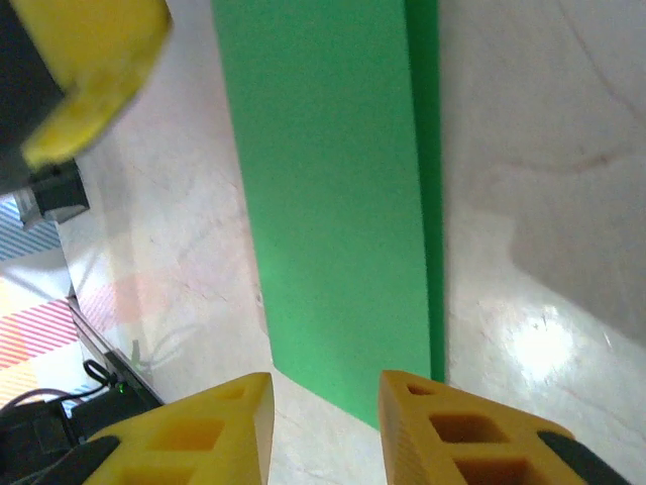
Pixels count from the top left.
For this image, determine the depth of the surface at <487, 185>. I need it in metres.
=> 0.106 metres from the camera.
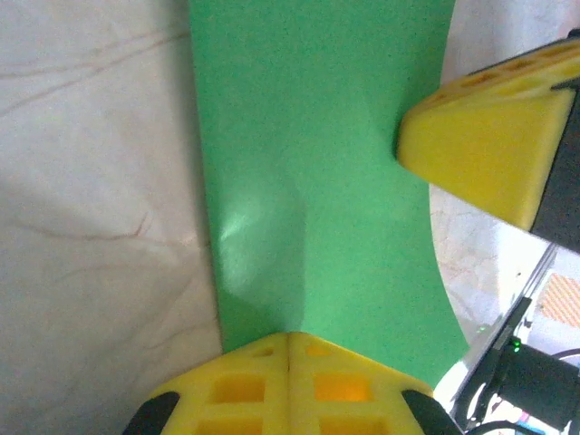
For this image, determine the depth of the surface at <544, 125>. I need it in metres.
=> 0.079 metres from the camera.
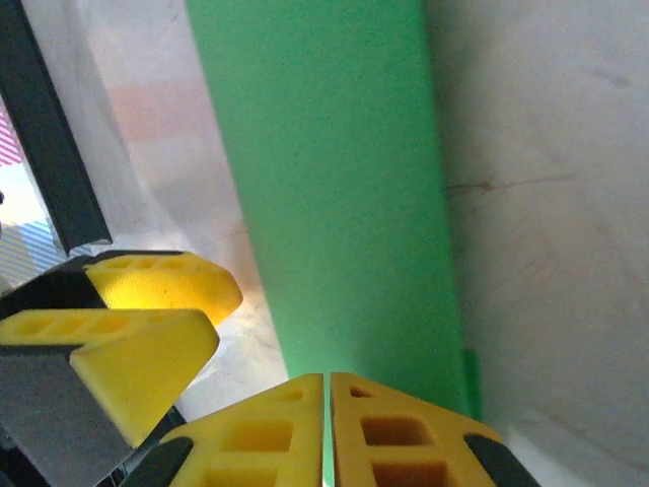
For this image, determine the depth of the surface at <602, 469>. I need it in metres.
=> 0.071 metres from the camera.
